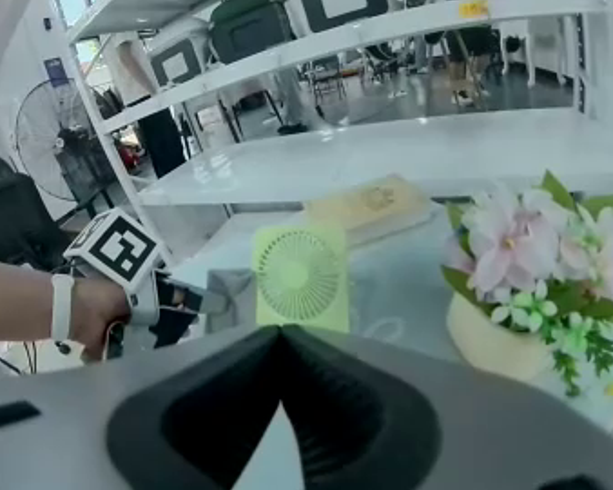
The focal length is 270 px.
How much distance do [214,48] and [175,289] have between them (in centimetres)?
87.8

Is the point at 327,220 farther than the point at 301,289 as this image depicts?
Yes

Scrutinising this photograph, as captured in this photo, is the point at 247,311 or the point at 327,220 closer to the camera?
the point at 247,311

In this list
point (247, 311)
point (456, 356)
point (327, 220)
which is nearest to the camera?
point (456, 356)

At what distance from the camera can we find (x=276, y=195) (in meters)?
0.844

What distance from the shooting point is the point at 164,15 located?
0.941 metres

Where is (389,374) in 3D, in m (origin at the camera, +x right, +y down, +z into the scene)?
(0.023, 0.036, 0.074)

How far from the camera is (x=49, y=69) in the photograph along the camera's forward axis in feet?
8.033

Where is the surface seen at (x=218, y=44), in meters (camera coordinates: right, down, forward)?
(-0.298, -0.680, 0.744)

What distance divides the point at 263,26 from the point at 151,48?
0.495 m

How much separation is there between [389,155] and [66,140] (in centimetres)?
193.6

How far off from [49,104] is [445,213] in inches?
188.07

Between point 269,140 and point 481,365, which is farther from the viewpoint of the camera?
point 269,140

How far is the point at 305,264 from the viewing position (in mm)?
354

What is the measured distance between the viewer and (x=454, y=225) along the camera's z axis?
0.342m

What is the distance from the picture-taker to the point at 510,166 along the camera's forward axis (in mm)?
620

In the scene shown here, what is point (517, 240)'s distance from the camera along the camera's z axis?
0.584 feet

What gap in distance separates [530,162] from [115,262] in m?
0.906

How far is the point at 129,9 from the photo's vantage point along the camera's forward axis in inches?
28.08

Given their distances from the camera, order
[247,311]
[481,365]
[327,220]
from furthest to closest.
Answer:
[327,220]
[247,311]
[481,365]

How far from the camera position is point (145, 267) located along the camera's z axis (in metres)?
0.256

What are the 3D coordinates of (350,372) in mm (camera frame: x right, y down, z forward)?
(13, 36, 76)

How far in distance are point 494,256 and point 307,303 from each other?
0.728 ft
